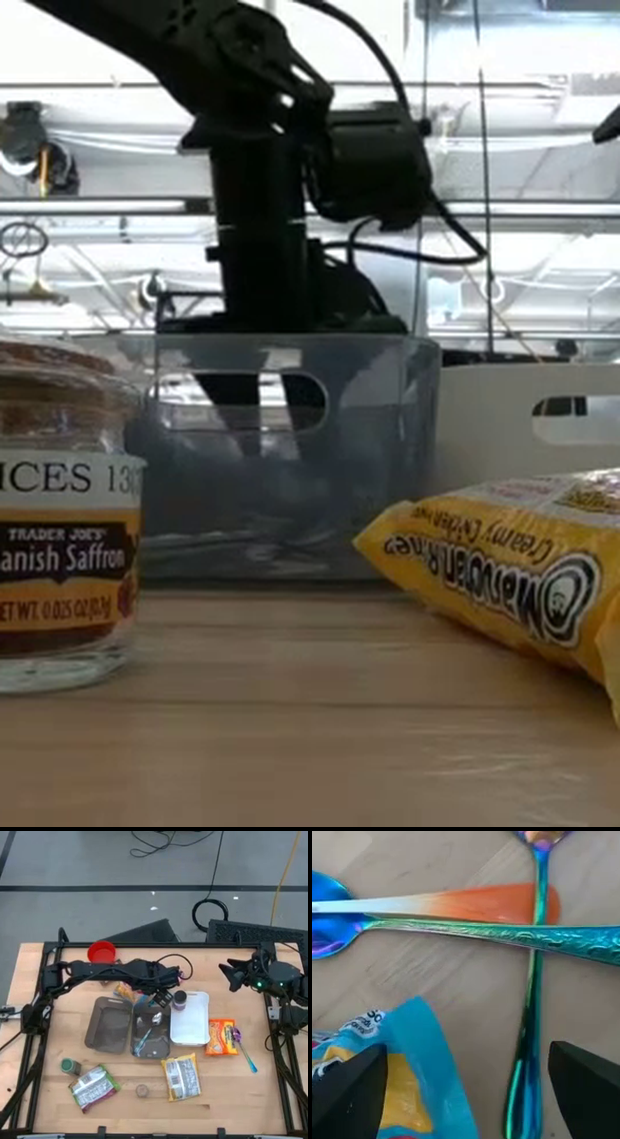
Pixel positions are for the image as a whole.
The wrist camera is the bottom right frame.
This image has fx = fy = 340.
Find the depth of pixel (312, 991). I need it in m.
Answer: Roughly 0.164 meters.
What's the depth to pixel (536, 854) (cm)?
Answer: Roughly 15.4 centimeters.
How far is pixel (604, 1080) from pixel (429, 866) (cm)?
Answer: Roughly 12.1 centimeters.
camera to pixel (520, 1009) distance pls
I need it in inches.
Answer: Roughly 6.2 inches.
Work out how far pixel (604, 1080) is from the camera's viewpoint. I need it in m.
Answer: Roughly 0.079 meters.
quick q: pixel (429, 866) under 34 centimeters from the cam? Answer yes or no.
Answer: Yes.
